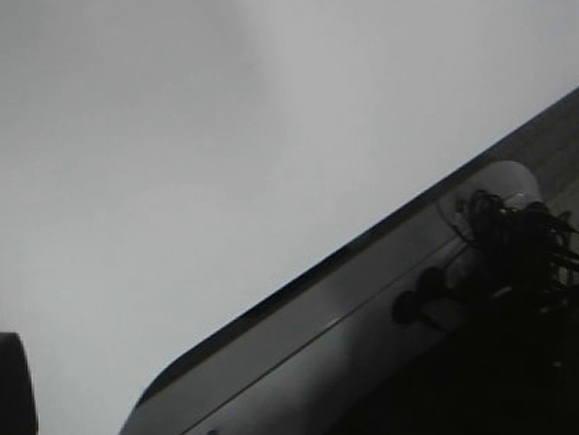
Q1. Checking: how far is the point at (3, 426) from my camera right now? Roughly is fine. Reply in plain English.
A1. Seen from the camera, the point at (3, 426) lies at a depth of 11cm.

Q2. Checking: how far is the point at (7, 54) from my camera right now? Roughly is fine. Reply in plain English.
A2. Seen from the camera, the point at (7, 54) lies at a depth of 21cm.

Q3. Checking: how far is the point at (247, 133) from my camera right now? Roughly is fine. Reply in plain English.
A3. Seen from the camera, the point at (247, 133) lies at a depth of 26cm.

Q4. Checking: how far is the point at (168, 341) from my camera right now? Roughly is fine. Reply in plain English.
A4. Seen from the camera, the point at (168, 341) lies at a depth of 27cm.

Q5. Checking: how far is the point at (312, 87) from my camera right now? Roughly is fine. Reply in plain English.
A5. Seen from the camera, the point at (312, 87) lies at a depth of 27cm.

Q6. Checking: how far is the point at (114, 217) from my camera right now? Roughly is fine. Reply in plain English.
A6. Seen from the camera, the point at (114, 217) lies at a depth of 24cm.

